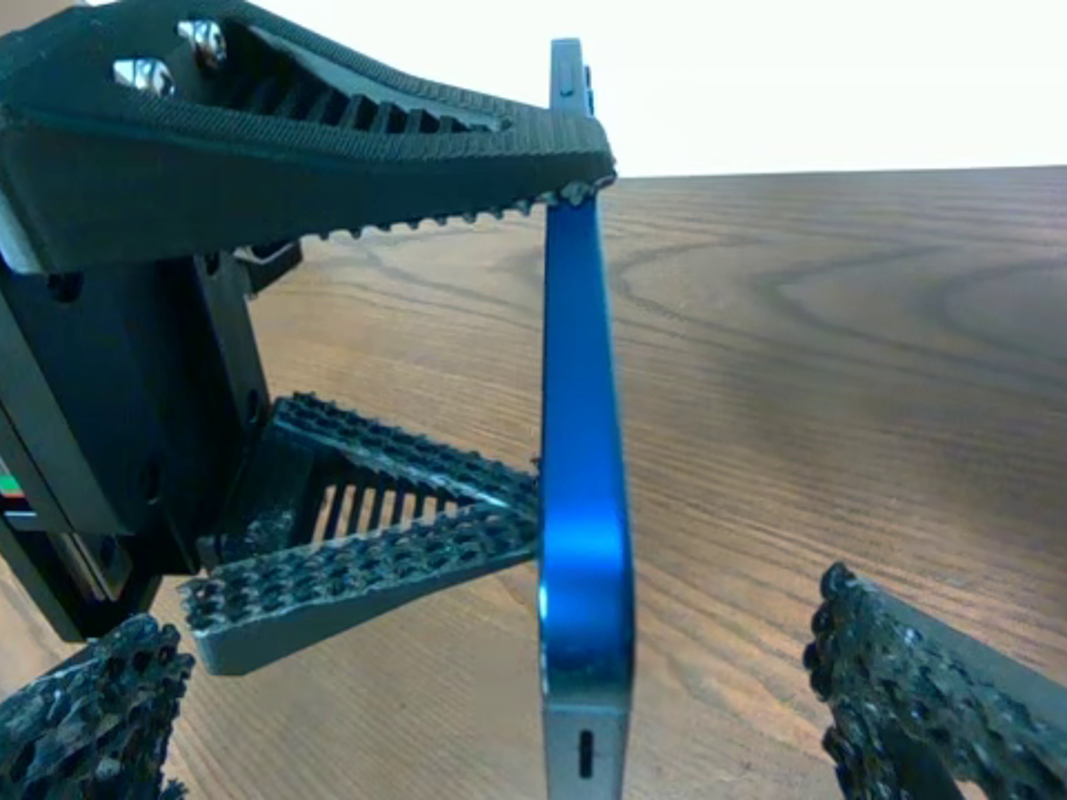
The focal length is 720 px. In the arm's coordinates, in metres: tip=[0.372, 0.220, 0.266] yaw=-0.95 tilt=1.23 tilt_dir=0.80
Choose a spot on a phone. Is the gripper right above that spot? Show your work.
Phone: pixel (579, 445)
Going straight down, the gripper lands: below the image
Gap right in the image: about 0.029 m
Gap up in the image: about 0.000 m
Image right, in the arm's axes = (cos(yaw), sin(yaw)) = (cos(-0.95), sin(-0.95)) = (0.582, -0.813)
Image up, in the arm's axes = (-sin(yaw), cos(yaw)) = (0.813, 0.582)
Move = gap right * image right + gap up * image up = 0.029 * (0.582, -0.813) + 0.000 * (0.813, 0.582) = (0.017, -0.024) m
New position = tip + move = (0.372, 0.220) + (0.017, -0.024) = (0.389, 0.196) m
Distance to move = sqrt(0.017^2 + (-0.024)^2) = 0.029 m
Lined up (within 0.02 m)? 0.029 >= 0.02, so no
